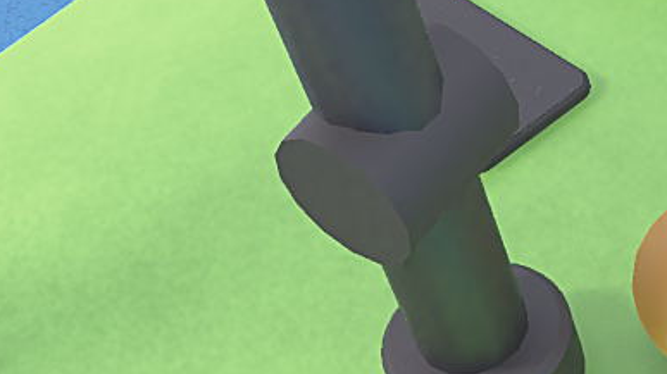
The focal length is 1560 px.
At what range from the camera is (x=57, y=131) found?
0.854 m

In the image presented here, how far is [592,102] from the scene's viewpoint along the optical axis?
0.739 meters

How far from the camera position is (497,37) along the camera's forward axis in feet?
2.562

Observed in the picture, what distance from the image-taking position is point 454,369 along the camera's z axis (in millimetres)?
603
